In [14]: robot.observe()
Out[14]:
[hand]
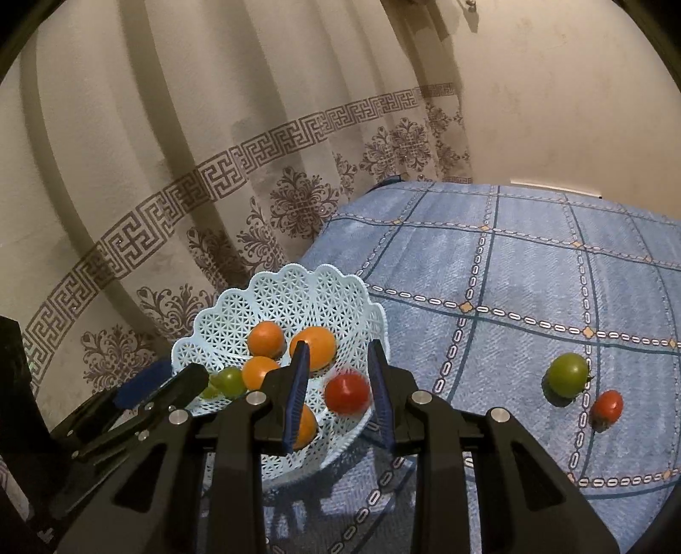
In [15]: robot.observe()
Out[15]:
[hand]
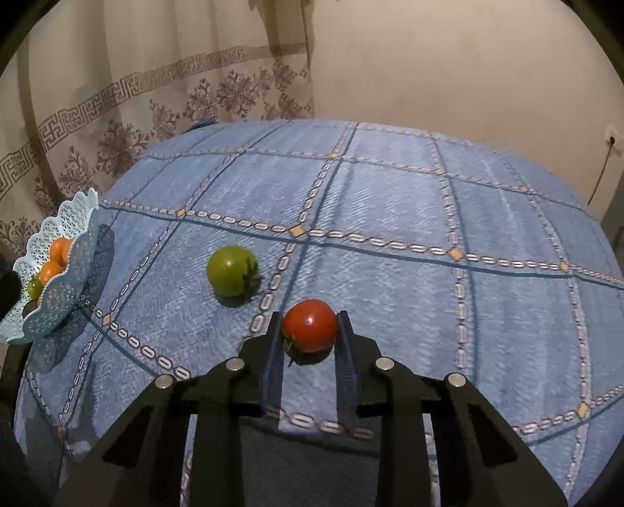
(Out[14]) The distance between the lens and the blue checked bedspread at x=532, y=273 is 21.7 cm.
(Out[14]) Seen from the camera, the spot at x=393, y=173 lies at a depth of 55.7 cm.
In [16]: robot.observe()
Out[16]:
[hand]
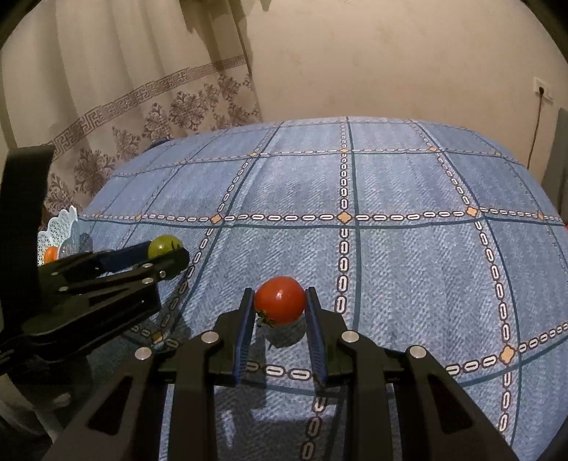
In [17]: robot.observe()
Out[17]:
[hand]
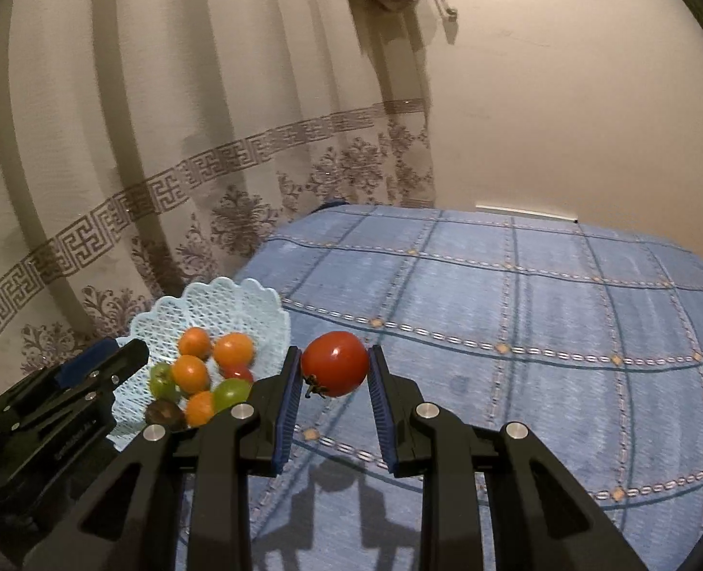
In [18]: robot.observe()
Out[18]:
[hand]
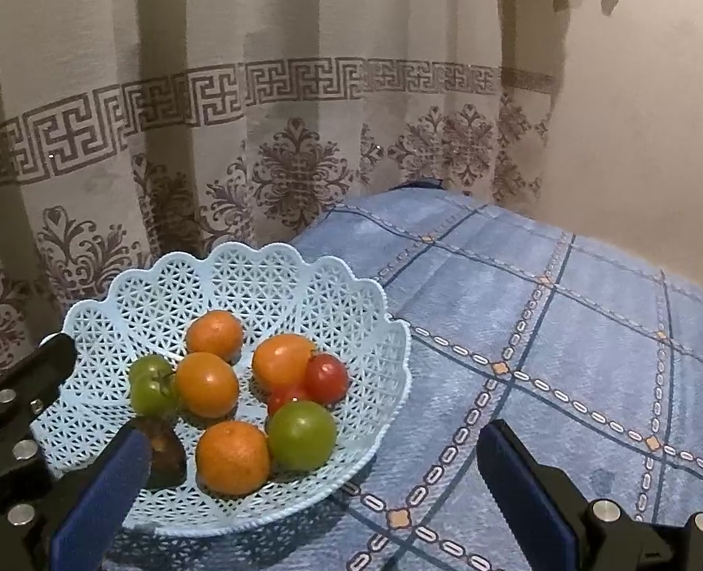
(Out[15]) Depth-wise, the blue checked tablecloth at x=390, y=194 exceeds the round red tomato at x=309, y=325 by 10.4 cm.
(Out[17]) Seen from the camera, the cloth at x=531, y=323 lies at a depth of 25.8 cm.
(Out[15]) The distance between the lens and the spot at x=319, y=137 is 31.3 cm.
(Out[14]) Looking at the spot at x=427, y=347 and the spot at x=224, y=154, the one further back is the spot at x=224, y=154.
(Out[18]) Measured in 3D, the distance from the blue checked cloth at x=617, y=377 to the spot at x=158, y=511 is 31.0 cm.
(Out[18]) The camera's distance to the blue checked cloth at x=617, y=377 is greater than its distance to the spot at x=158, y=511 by 10.3 cm.
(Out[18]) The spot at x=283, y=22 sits 37.1 cm from the camera.
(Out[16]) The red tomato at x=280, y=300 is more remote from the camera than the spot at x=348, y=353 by 3.8 cm.
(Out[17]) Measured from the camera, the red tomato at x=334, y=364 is 10.8 cm away.
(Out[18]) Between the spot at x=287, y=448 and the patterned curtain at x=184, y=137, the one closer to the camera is the spot at x=287, y=448.
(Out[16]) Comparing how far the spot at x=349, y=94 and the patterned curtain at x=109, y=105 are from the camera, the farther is the spot at x=349, y=94.
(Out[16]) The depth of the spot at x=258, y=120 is 100.9 cm.
